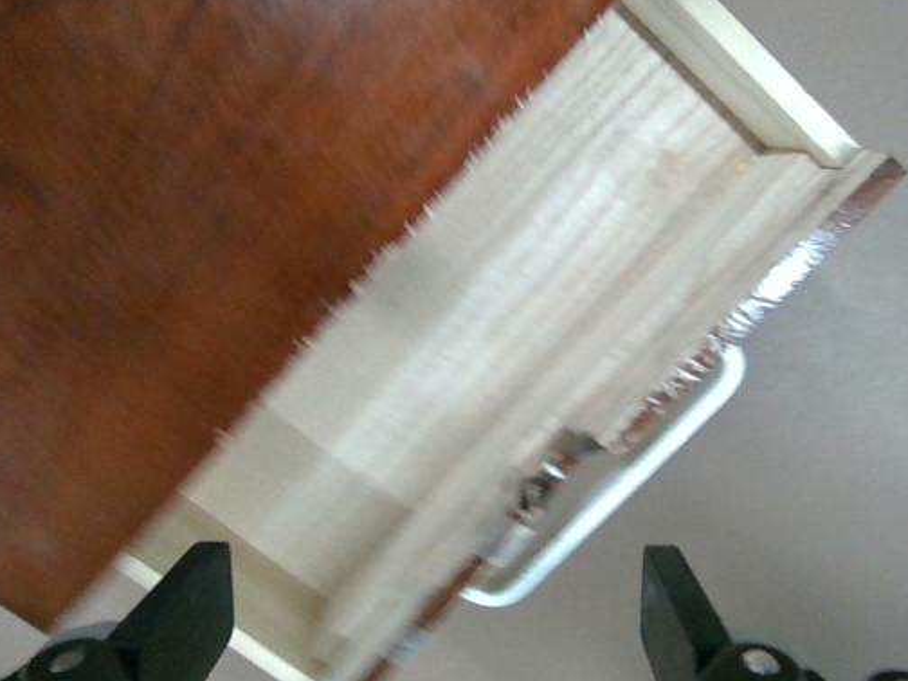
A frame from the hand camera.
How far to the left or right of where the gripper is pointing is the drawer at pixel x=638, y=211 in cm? right by 7.9
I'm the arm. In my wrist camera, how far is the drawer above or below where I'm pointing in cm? up by 9.6
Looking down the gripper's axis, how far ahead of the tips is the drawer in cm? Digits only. 14.9
